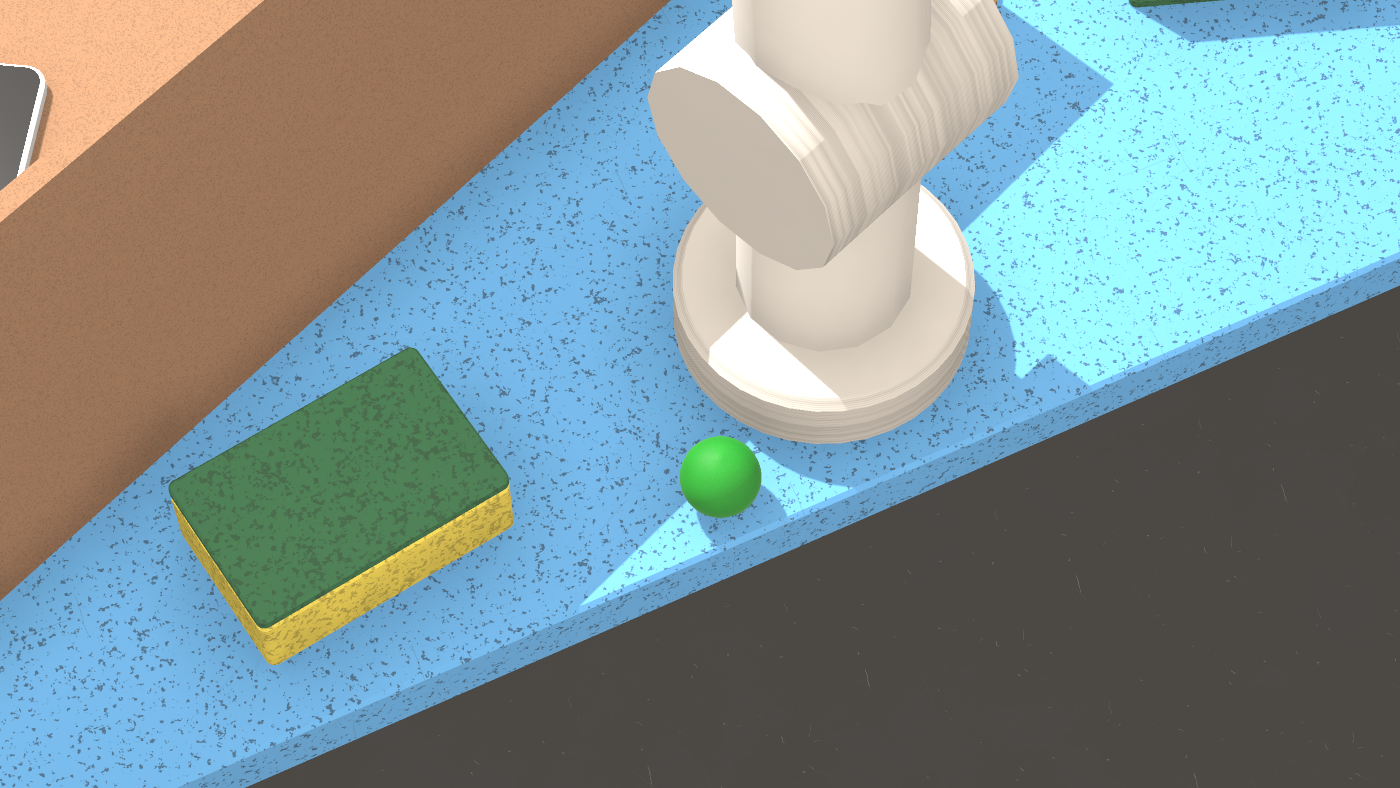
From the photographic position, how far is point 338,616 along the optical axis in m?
1.348

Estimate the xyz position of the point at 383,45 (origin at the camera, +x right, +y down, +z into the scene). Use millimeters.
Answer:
(-123, -136, 1330)

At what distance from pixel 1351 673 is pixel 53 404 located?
1282mm

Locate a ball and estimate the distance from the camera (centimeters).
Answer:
(720, 477), 135.6 centimeters

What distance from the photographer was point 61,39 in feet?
4.907

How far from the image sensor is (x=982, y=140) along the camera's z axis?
57.90 inches

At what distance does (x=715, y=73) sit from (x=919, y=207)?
0.206 meters

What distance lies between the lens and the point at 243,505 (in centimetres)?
134.0

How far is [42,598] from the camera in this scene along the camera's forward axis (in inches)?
53.78

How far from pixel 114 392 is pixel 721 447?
0.240 metres

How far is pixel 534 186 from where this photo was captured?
57.50 inches

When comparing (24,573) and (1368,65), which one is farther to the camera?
(1368,65)

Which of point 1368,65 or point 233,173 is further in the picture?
point 1368,65

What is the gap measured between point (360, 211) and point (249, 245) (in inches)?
2.74

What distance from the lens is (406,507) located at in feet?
4.394

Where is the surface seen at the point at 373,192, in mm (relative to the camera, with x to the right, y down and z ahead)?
(-134, -83, 1399)

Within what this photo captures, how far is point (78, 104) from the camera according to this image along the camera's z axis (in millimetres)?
1479

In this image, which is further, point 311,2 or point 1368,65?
point 1368,65
